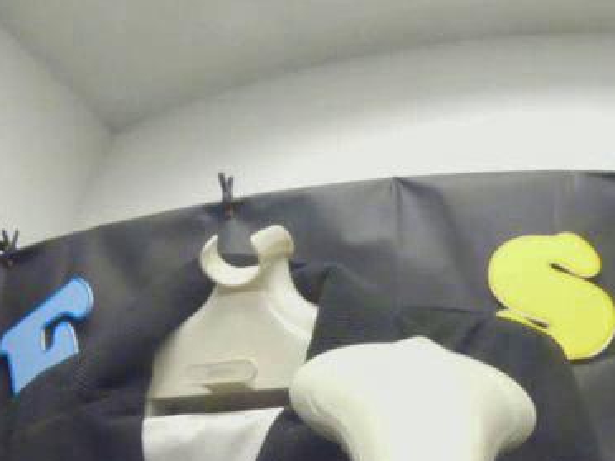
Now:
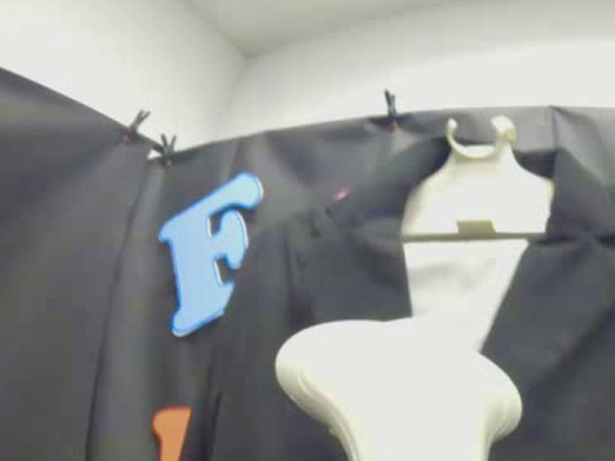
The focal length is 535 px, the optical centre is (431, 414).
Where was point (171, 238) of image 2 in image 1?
[8, 352]
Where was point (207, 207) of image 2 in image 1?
[41, 316]
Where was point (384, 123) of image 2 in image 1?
[219, 211]
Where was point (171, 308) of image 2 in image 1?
hidden
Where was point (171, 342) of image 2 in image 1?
out of view
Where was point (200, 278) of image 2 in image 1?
hidden
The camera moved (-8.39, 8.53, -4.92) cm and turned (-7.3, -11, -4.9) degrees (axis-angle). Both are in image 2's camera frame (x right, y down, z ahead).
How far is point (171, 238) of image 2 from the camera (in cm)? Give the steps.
Same point in image 1: (8, 352)
Lens distortion: too large to triangulate
Depth ≈ 80.8 cm
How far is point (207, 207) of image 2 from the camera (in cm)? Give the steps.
Same point in image 1: (41, 316)
Lens distortion: too large to triangulate
Depth ≈ 79.6 cm
